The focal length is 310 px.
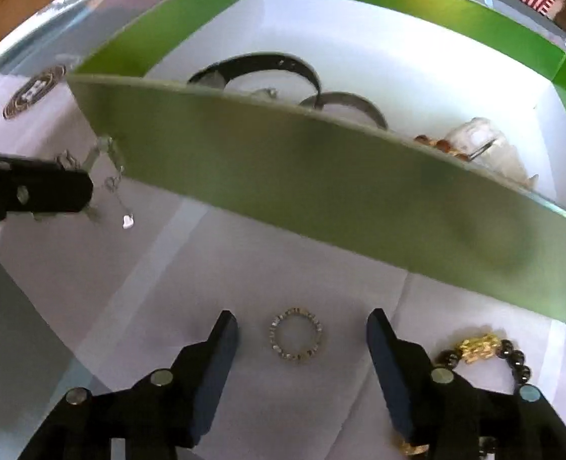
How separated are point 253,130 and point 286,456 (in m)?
0.12

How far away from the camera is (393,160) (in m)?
0.08

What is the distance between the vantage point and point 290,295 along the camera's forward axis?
126 millimetres

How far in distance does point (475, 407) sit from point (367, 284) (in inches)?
2.99

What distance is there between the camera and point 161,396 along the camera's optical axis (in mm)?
70

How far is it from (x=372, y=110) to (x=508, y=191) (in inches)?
4.76

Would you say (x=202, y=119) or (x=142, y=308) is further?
(x=142, y=308)

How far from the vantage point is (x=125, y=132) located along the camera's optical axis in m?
0.12

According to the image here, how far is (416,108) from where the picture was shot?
182 millimetres

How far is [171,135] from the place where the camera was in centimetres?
10.8

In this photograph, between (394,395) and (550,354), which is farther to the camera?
(550,354)

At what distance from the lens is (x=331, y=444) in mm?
97

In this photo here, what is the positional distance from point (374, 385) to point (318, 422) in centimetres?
2.6

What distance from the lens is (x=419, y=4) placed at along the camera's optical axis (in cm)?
17.5

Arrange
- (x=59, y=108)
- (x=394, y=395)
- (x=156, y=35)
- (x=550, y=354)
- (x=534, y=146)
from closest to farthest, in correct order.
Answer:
(x=394, y=395) → (x=550, y=354) → (x=156, y=35) → (x=534, y=146) → (x=59, y=108)

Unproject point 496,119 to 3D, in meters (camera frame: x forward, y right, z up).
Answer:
(0.183, 0.158, 0.085)

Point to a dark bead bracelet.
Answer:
(501, 351)

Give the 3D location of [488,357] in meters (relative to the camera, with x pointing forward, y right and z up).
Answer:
(0.109, 0.092, -0.058)
